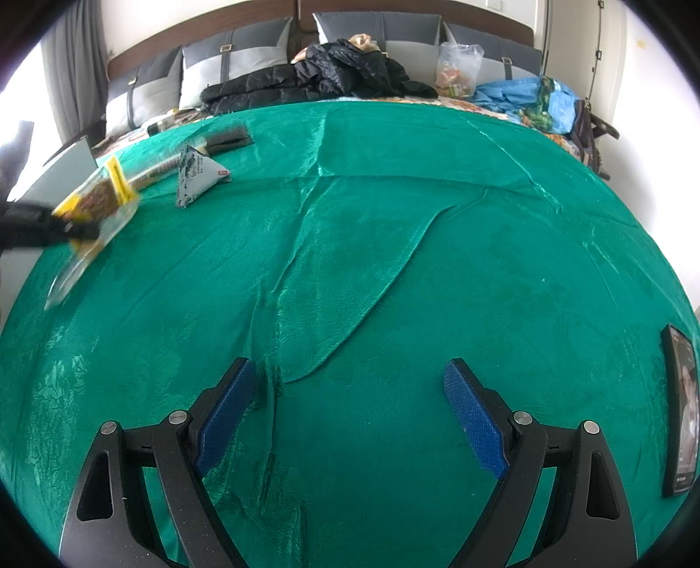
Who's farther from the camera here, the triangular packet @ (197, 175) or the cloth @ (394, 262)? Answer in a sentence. Given the triangular packet @ (197, 175) and the cloth @ (394, 262), the farther one from the lens is the triangular packet.
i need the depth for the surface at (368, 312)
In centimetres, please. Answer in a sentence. In this image, the depth of the surface at (368, 312) is roughly 13.4 cm.
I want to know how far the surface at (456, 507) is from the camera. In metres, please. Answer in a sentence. The surface at (456, 507) lies at roughly 0.075 m from the camera.
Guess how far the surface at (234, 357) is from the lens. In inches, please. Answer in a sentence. Seen from the camera, the surface at (234, 357) lies at a depth of 4.7 in.
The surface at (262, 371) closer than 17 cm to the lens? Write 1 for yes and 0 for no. 1
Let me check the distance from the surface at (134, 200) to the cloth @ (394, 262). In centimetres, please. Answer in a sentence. Between the surface at (134, 200) and the cloth @ (394, 262), the distance is 25.4 cm.
